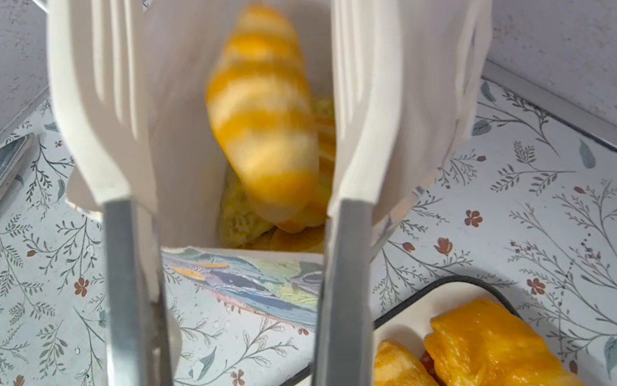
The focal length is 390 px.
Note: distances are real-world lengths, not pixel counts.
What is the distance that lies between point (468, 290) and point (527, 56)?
266 mm

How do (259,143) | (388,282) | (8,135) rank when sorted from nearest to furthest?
(259,143), (388,282), (8,135)

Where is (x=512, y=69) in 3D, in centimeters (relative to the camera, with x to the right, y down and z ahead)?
(23.1, -13.5, 49.8)

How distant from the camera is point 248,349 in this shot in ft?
1.218

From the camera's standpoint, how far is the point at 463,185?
0.429 m

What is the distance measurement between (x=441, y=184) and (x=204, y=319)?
276 millimetres

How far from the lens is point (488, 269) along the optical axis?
40.0cm

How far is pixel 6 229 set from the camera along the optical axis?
0.412m

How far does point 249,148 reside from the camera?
6.84 inches

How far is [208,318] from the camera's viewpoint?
38.0 cm

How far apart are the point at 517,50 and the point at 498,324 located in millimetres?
297

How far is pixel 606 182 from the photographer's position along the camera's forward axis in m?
0.429

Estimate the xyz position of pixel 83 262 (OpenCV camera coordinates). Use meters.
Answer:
(-0.255, 0.074, 0.399)

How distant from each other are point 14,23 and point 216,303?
1.449 feet

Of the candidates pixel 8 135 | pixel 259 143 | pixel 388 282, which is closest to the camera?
pixel 259 143

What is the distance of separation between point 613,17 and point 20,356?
2.161 ft

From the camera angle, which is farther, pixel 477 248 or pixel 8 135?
pixel 8 135

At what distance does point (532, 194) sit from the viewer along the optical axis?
16.76 inches

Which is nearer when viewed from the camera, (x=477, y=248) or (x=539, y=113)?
(x=477, y=248)

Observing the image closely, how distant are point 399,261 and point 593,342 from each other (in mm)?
164

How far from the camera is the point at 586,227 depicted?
1.358 ft

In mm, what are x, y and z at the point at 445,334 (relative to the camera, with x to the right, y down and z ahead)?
(107, 107, 339)
